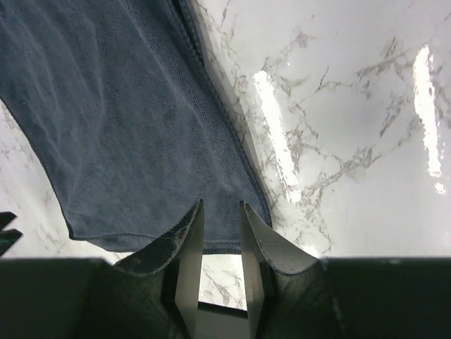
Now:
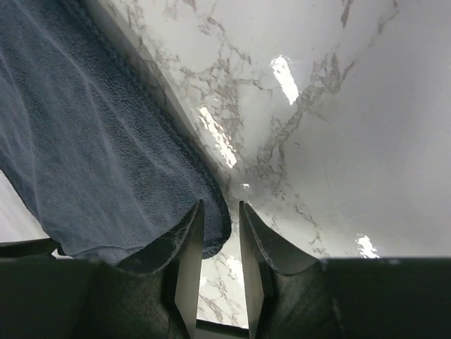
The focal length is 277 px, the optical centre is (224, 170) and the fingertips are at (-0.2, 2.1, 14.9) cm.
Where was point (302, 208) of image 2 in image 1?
[324, 229]
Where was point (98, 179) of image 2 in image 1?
[153, 181]
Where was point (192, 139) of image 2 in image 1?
[256, 171]
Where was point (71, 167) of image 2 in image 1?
[127, 166]
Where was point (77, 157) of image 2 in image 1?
[138, 161]
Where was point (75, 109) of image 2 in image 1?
[156, 127]
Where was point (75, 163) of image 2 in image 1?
[134, 164]
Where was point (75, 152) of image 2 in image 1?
[139, 157]
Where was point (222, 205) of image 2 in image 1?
[268, 220]
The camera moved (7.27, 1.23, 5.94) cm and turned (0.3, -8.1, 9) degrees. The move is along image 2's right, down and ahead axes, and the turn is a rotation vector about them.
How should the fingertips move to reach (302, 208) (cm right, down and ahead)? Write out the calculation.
Match in image 1: (324, 229)
Lens distortion: small
With the camera's turn undone = (324, 229) rotated by (-0.3, 8.1, -9) degrees = (380, 214)
Shift in x = 380 - 302 = 78 px
Pixels from centre = 380 - 224 = 156 px
Depth = (focal length × move right - pixels from centre × move ahead) / shift = (277 × 7.27 - 156 × 5.94) / 78 = (2013.79 - 926.64) / 78 = 1087.15 / 78 = 13.9 cm
Right of the camera = (x - centre x) × depth / focal length = (302 - 224) × 13.9 / 277 = 3.9 cm
Down from the camera = (y - centre y) × depth / focal length = (208 - 170) × 13.9 / 277 = 1.9 cm
Offset = (right, down, depth) - fingertips = (3.9, 1.9, 13.9) - (-0.2, 2.1, 14.9) = (4.1, -0.2, -1.0) cm
Would the fingertips close on that exact spot? maybe
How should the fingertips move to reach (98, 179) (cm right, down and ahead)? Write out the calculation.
Match in image 1: (153, 181)
Lens distortion: small
With the camera's turn undone = (153, 181) rotated by (-0.3, 8.1, -9) degrees = (196, 190)
Shift in x = 196 - 98 = 98 px
Pixels from centre = 196 - 224 = -28 px
Depth = (focal length × move right - pixels from centre × move ahead) / shift = (277 × 7.27 - (-28) × 5.94) / 98 = (2013.79 - (-166.32)) / 98 = 2180.11 / 98 = 22.2 cm
Right of the camera = (x - centre x) × depth / focal length = (98 - 224) × 22.2 / 277 = -10.1 cm
Down from the camera = (y - centre y) × depth / focal length = (179 - 170) × 22.2 / 277 = 0.7 cm
Offset = (right, down, depth) - fingertips = (-10.1, 0.7, 22.2) - (-0.2, 2.1, 14.9) = (-9.9, -1.4, 7.3) cm
Would the fingertips close on that exact spot? no
